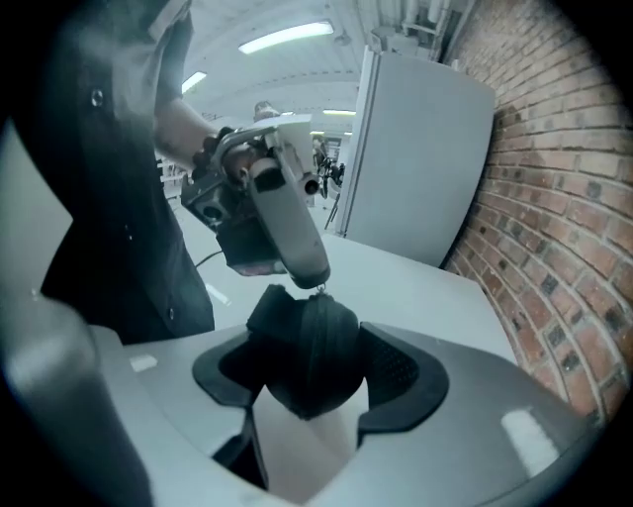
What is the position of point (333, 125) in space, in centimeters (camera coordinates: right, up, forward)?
(37.2, 341.7, 342.0)

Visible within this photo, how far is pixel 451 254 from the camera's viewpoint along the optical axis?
613mm

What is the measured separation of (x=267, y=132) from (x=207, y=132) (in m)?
0.103

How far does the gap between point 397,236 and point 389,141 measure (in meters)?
0.399

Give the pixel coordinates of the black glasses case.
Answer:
(302, 347)

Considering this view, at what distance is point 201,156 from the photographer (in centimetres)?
12.3

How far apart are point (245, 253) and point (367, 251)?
0.408 metres

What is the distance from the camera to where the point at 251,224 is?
135 mm

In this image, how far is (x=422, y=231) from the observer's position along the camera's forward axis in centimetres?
57.5

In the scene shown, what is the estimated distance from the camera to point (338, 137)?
3.863 m

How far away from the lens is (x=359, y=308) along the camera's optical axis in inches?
10.85

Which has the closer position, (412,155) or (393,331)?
(393,331)

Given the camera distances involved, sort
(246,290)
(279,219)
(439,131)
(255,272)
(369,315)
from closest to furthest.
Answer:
(279,219)
(255,272)
(369,315)
(439,131)
(246,290)

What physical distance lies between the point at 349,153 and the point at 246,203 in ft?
1.843

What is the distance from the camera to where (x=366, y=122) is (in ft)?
1.508

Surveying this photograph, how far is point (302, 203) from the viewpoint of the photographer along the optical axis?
8.3 centimetres

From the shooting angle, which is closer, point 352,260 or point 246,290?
point 352,260

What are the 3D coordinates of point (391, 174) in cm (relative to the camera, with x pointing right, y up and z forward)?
(28.3, 29.7, 52.8)
